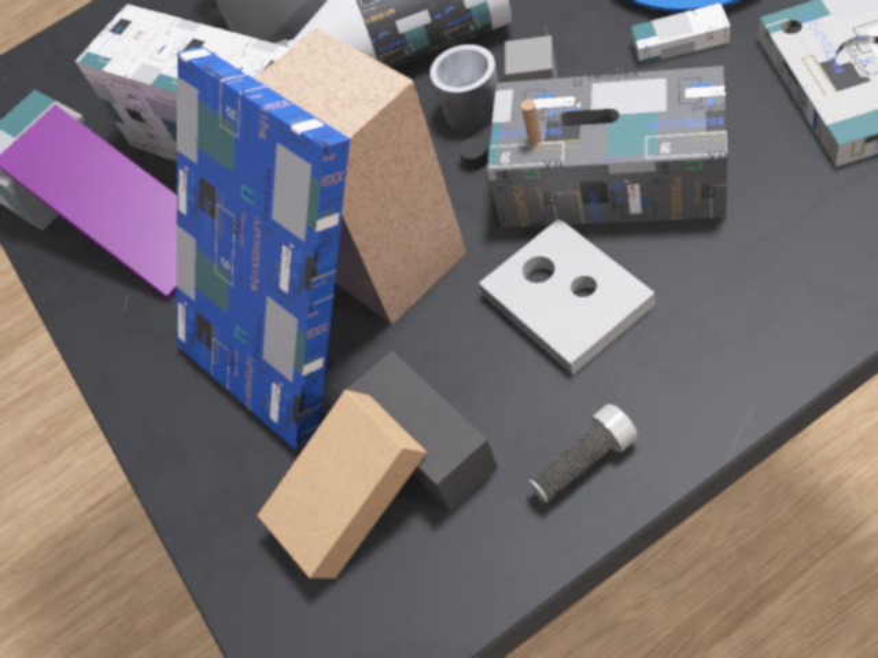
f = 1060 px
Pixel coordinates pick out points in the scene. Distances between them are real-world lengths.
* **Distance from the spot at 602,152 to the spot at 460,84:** 16.3 cm
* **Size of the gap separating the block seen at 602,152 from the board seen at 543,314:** 0.6 cm
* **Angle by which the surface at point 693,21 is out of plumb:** 90°
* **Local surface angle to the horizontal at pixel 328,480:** 27°
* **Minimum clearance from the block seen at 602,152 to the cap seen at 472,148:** 1.3 cm
